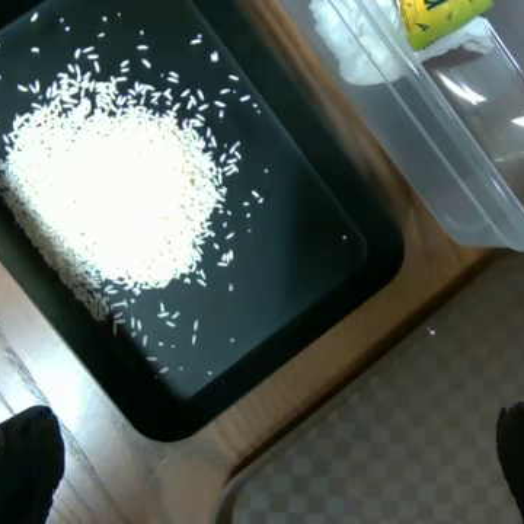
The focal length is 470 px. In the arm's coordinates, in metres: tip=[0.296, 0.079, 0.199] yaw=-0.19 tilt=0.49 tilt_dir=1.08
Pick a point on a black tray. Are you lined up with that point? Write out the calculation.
Black tray: pixel (320, 252)
Going straight down, the gripper lands at: (226, 319)
Error right in the picture ≈ 0.060 m
Error up in the picture ≈ 0.042 m
Picture right, in the arm's axes = (cos(yaw), sin(yaw)) = (cos(-0.19), sin(-0.19)) = (0.982, -0.189)
Picture up, in the arm's axes = (-sin(yaw), cos(yaw)) = (0.189, 0.982)
Move = error right · picture right + error up · picture up = 0.060 · (0.982, -0.189) + 0.042 · (0.189, 0.982) = (0.067, 0.030) m
Target = tip + move = (0.296, 0.079) + (0.067, 0.030) = (0.363, 0.109) m
Distance to move = √(0.067² + 0.030²) = 0.073 m
Lined up (within 0.02 m)? 0.073 ≥ 0.02, so no
